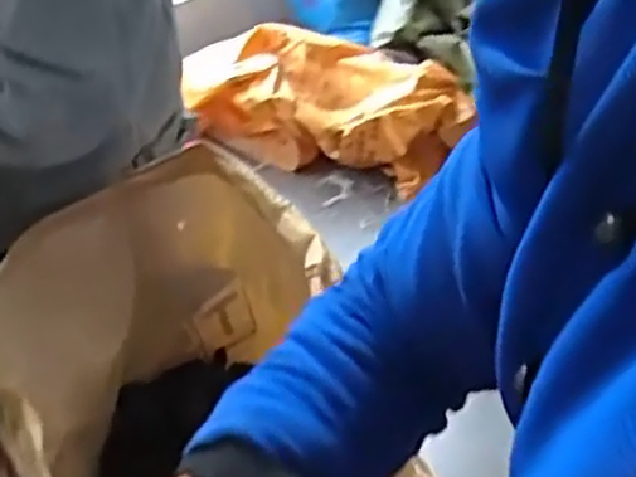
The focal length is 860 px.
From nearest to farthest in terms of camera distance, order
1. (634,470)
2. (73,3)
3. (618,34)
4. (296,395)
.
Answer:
(634,470)
(618,34)
(296,395)
(73,3)

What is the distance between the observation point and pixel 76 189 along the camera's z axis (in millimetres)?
782

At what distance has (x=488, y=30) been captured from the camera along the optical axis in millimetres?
251

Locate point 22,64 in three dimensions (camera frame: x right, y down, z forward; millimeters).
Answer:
(-209, -123, 606)

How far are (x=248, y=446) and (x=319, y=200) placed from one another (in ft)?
4.94

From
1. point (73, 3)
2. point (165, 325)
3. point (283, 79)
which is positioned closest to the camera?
point (73, 3)

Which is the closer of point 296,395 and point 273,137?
point 296,395

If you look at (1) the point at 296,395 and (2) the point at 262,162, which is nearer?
(1) the point at 296,395

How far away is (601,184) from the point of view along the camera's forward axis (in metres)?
0.22

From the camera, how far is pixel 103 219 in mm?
730

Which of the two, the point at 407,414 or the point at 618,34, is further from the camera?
the point at 407,414

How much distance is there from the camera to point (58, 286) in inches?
26.68

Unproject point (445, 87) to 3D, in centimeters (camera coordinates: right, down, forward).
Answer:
(26.1, -31.0, 175.8)

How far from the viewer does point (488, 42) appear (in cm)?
25.1

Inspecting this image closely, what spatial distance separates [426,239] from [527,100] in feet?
0.34

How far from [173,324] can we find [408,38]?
1179mm

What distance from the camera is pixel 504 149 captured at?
25.6 centimetres

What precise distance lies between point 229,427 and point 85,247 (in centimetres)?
39.2

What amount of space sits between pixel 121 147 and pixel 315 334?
0.45 metres

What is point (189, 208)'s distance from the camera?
771 mm

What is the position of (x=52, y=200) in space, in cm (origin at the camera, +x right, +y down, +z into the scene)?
(-23.8, -3.4, 77.4)

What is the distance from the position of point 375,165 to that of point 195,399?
1049 mm

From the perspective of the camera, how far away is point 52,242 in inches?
27.20
